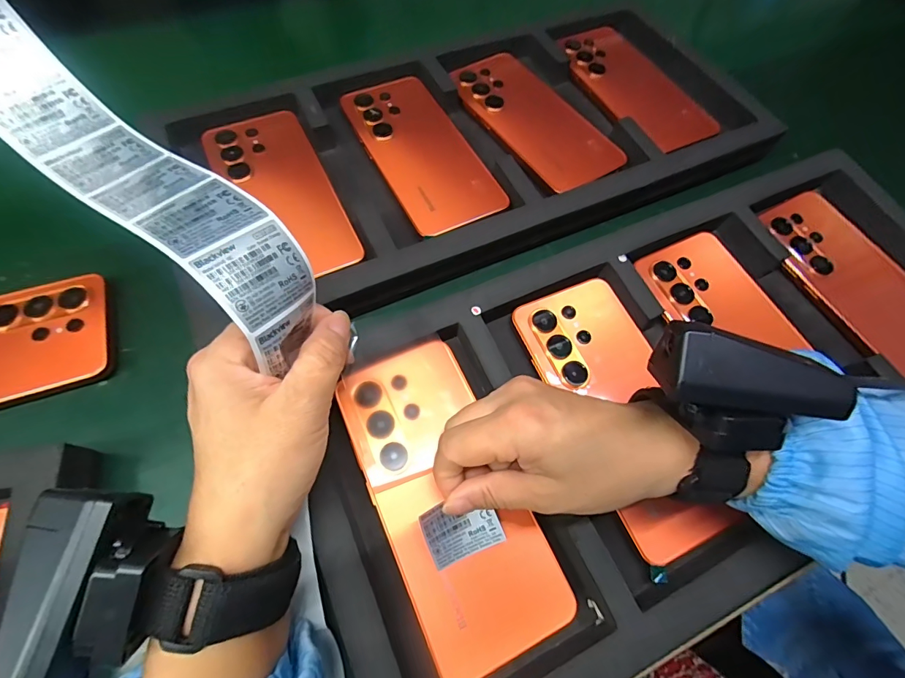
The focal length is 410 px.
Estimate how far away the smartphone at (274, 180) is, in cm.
30.9
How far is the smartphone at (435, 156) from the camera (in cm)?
33.4
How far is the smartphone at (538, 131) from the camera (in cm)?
35.8
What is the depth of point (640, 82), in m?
0.38
